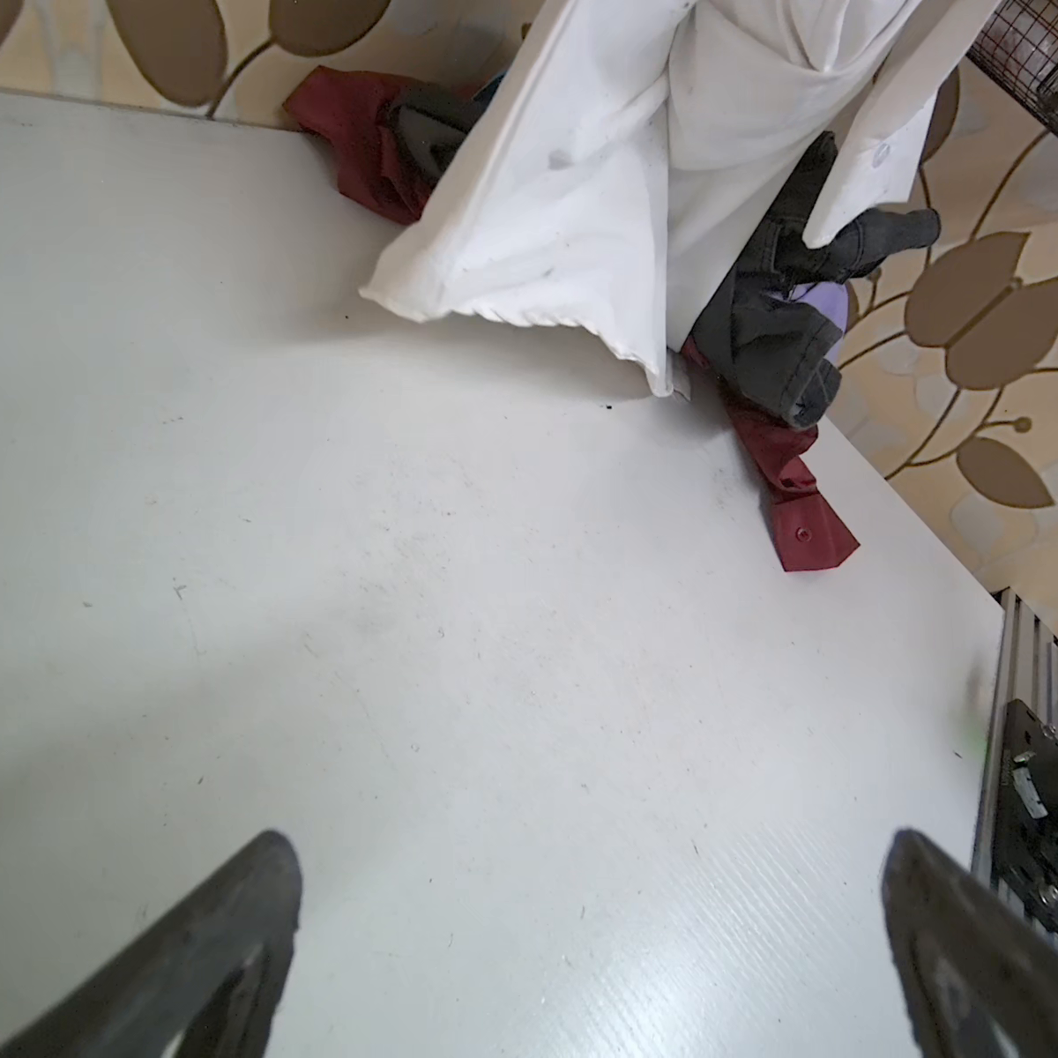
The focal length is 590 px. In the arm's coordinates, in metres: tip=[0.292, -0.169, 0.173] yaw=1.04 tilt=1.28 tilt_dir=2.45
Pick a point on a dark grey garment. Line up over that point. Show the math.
Dark grey garment: at (775, 338)
Spot straight below the gripper: (355, 1012)
Offset right in the picture ≈ 0.184 m
Offset up in the picture ≈ 0.377 m
Picture right, in the arm's axes = (cos(yaw), sin(yaw)) = (cos(1.04), sin(1.04)) = (0.506, 0.862)
Picture up, in the arm's axes = (-sin(yaw), cos(yaw)) = (-0.862, 0.506)
Move = offset right · picture right + offset up · picture up = 0.184 · (0.506, 0.862) + 0.377 · (-0.862, 0.506) = (-0.232, 0.349) m
Goal = tip + move = (0.292, -0.169) + (-0.232, 0.349) = (0.060, 0.180) m
Distance to move = √((-0.232)² + 0.349²) = 0.419 m
Lined up before moving (within 0.02 m)? 0.419 ≥ 0.02, so no
